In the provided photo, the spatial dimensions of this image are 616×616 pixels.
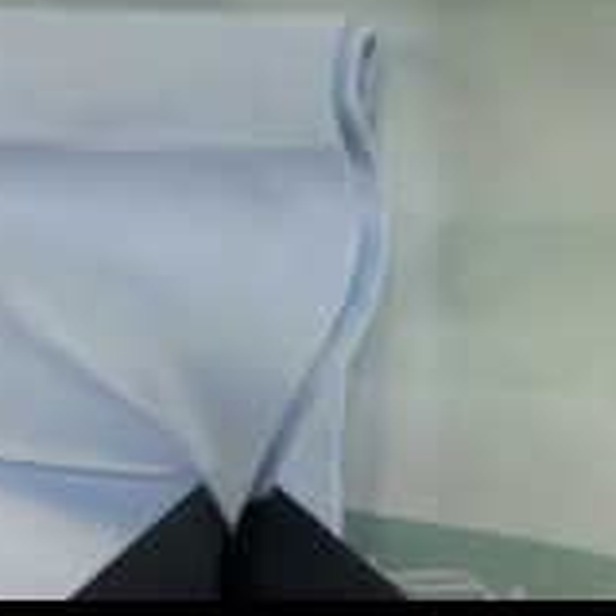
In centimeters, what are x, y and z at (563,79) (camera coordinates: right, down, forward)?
(4.7, -4.2, 17.0)

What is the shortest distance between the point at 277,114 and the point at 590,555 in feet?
0.421

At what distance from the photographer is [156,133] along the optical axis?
0.204 metres

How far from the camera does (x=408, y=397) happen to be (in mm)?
215

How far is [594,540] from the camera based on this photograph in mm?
217

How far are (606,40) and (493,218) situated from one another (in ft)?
0.130

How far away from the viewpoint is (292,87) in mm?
191

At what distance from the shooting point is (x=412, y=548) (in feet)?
0.780

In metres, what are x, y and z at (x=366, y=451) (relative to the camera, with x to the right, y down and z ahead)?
(0.015, 0.037, 0.229)

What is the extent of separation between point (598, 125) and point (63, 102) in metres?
0.117

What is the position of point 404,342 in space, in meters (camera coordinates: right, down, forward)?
(0.022, 0.008, 0.208)

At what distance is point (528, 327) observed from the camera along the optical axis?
0.644 feet

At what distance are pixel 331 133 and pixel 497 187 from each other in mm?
37

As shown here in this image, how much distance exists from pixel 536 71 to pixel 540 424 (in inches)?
3.14

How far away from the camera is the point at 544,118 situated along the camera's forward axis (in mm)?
175

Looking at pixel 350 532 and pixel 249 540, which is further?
pixel 350 532

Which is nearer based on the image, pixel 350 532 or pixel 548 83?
pixel 548 83

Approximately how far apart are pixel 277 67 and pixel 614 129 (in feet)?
0.224

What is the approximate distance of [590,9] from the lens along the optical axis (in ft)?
0.534

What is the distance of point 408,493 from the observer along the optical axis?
23.0 centimetres
